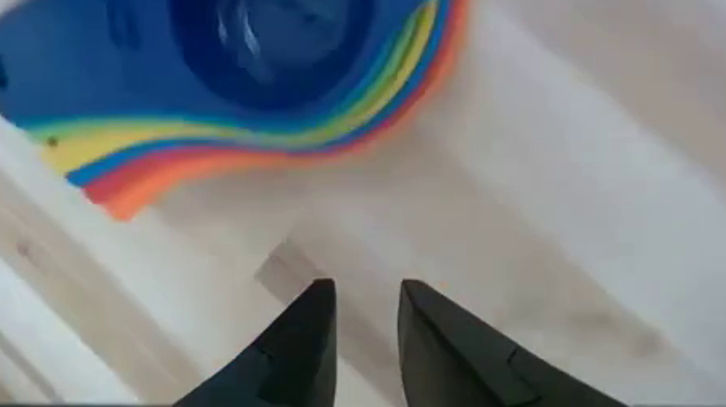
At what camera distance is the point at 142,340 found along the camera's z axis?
22.8 centimetres

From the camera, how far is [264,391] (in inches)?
2.39

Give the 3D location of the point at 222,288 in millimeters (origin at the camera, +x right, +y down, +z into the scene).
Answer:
(-59, 36, 213)

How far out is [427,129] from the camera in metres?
0.182

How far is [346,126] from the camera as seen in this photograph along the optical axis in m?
0.180

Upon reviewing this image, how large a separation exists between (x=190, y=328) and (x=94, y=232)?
0.061 metres

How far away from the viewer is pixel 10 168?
225 mm

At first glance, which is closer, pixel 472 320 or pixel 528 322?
pixel 472 320

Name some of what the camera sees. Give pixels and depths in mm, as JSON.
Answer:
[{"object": "blue cup", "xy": [264, 18], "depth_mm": 166}]

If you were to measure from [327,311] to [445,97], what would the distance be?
10.9 cm

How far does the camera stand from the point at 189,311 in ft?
0.717

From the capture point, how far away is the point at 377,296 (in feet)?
0.651

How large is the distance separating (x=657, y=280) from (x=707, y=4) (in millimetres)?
84

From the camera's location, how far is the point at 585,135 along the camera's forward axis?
0.171 metres

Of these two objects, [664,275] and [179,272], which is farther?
[179,272]

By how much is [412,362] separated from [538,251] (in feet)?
0.317

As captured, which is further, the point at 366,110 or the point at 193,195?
the point at 193,195

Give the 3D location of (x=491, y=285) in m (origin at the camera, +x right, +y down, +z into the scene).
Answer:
(0.045, 0.029, 0.188)
